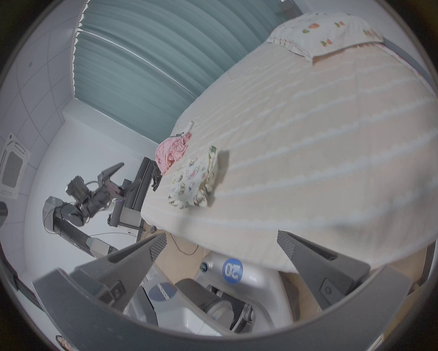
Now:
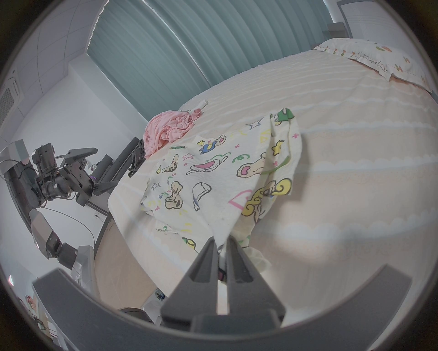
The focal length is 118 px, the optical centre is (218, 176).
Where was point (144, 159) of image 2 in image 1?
[161, 176]
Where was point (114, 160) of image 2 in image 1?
[133, 181]
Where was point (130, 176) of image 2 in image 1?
[154, 190]
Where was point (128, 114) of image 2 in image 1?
[132, 139]
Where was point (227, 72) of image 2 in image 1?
[206, 81]
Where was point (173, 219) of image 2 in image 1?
[184, 199]
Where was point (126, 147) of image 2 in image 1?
[139, 168]
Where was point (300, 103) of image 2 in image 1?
[234, 126]
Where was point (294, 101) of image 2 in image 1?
[232, 124]
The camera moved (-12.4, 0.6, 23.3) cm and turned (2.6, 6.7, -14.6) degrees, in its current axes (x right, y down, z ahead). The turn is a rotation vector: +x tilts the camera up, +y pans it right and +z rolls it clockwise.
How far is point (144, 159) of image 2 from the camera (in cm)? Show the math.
Match in image 1: (161, 176)
Lens distortion: too large to triangulate
Depth by eye ≈ 63.1 cm
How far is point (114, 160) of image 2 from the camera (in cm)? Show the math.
Match in image 1: (133, 181)
Lens distortion: too large to triangulate
Depth by eye ≈ 179.4 cm
